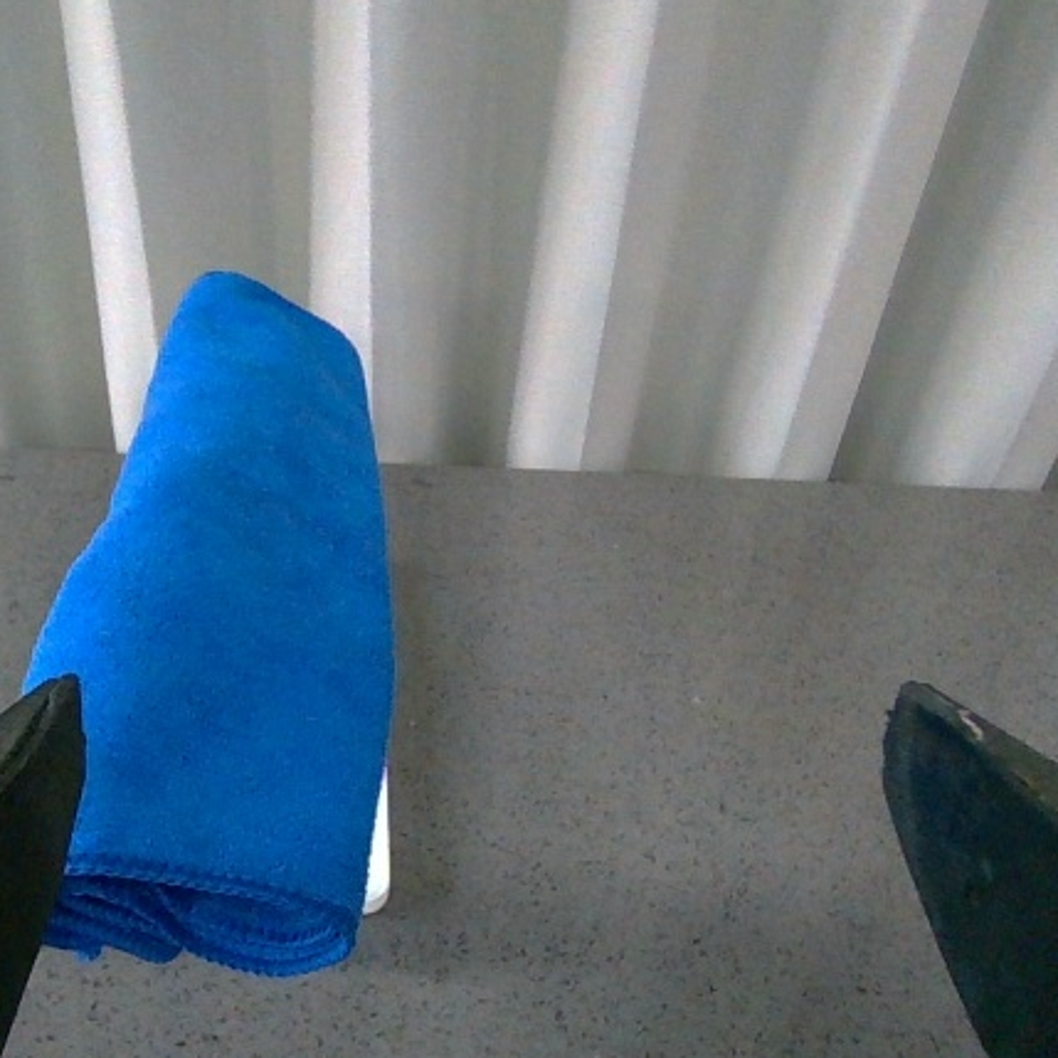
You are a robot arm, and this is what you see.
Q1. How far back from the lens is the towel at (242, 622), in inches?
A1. 12.3 in

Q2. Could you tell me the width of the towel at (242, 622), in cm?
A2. 11.6 cm

